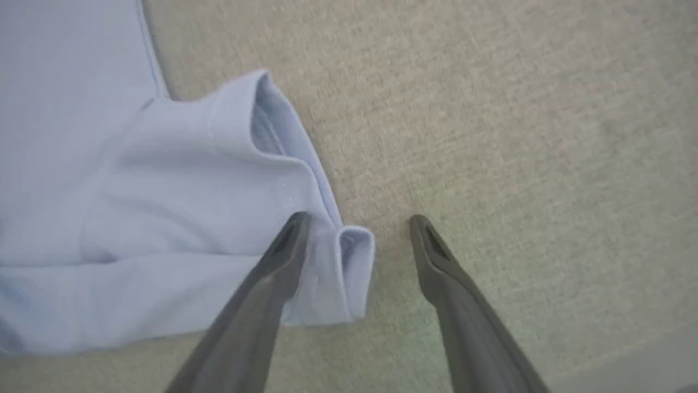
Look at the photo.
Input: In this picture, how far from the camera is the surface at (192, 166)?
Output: about 0.114 meters
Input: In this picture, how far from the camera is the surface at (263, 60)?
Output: about 0.111 meters
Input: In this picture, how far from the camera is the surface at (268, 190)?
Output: about 0.112 meters
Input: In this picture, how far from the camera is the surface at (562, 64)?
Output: about 0.097 meters
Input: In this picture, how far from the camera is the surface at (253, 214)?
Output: about 0.113 meters
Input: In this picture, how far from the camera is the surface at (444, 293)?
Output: about 0.073 meters
